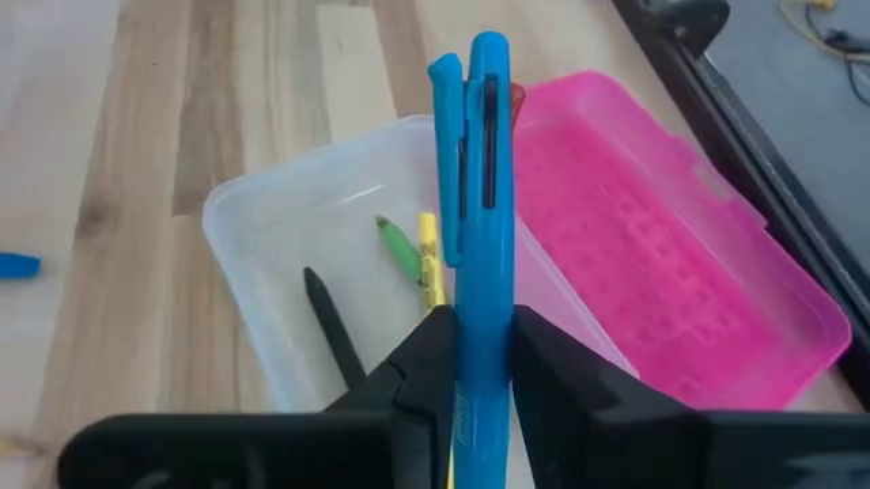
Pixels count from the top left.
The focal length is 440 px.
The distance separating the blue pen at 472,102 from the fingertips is 5.2cm.
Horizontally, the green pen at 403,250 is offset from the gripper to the left.
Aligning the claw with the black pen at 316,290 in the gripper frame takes 6.9cm left and 4.0cm down.
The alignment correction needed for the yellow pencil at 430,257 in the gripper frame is 1.4cm left and 2.7cm down.
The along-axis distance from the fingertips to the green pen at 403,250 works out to 11.7cm.
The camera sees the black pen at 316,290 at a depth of 21.6cm.
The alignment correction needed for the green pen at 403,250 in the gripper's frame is 2.8cm left and 2.6cm down.
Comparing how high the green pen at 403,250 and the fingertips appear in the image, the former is higher.
